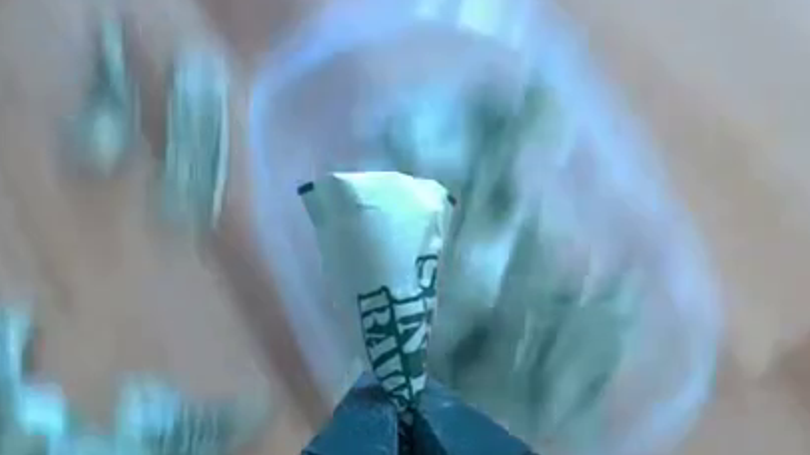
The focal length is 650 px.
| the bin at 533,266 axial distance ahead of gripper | 101 mm |
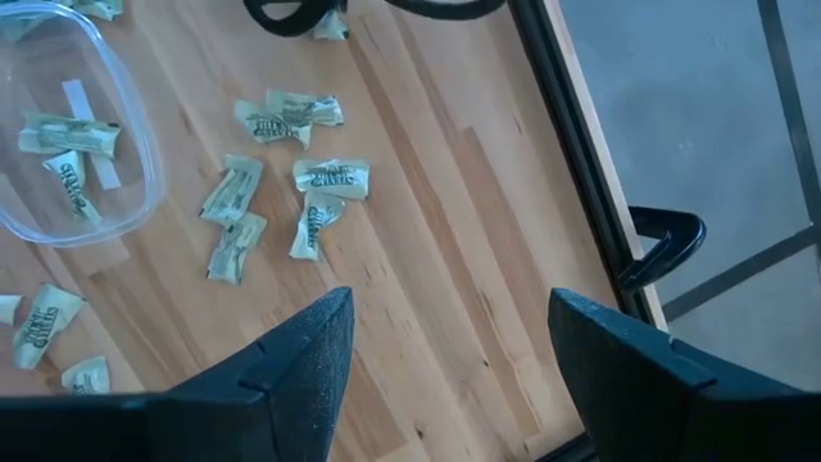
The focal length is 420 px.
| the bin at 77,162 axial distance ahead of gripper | 197 mm |
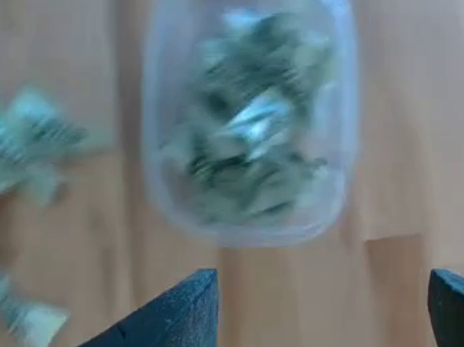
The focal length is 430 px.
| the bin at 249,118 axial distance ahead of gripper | 115 mm |
